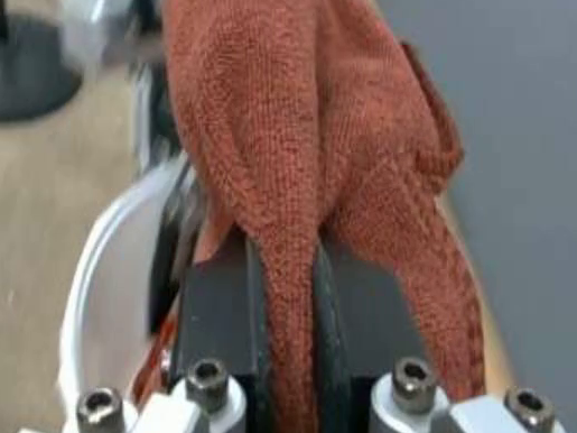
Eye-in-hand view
- the towel located at column 299, row 122 / the point at column 542, row 9 distance: 280 millimeters
- depth of the towel located at column 299, row 122: 128 millimeters
- front-most of the point at column 316, row 307, the point at column 72, row 146: the point at column 316, row 307
- depth reading for the point at column 542, row 9: 351 millimeters
